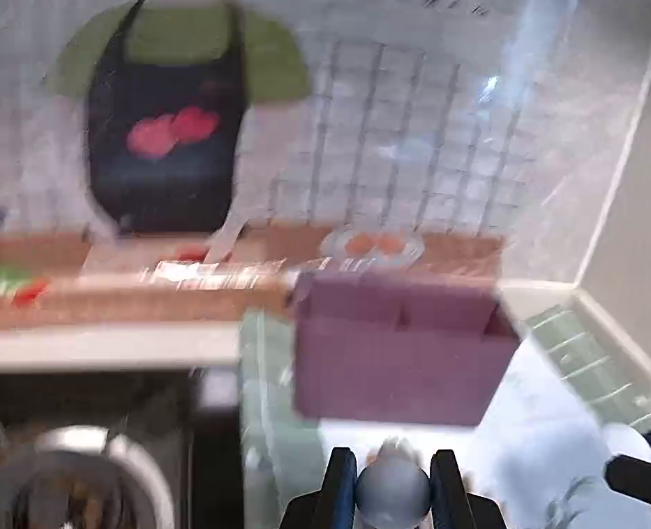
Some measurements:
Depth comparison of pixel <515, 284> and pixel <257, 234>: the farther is pixel <515, 284>.
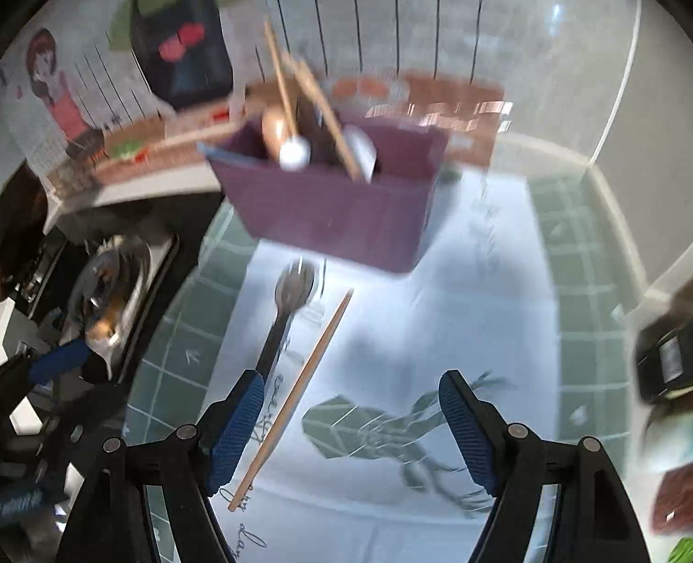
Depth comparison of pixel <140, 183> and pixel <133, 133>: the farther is pixel <140, 183>.
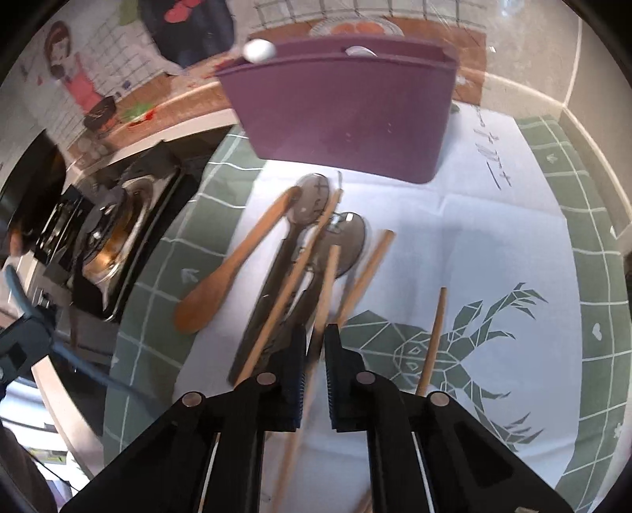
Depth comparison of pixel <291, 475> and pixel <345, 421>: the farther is pixel <291, 475>.
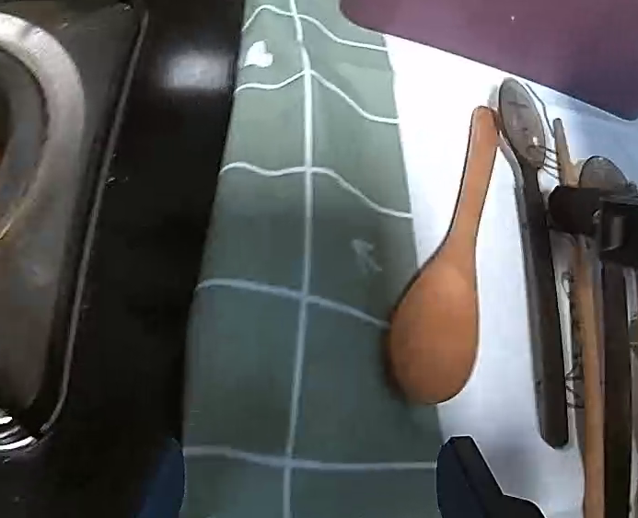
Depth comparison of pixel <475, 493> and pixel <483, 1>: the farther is pixel <483, 1>.
